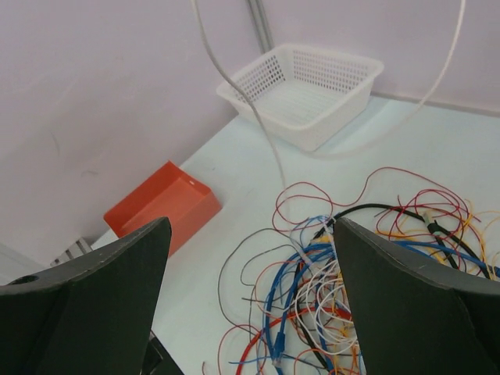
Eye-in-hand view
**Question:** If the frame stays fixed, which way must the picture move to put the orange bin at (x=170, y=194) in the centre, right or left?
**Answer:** Right.

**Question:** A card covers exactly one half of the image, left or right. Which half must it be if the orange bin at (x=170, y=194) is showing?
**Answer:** Right.

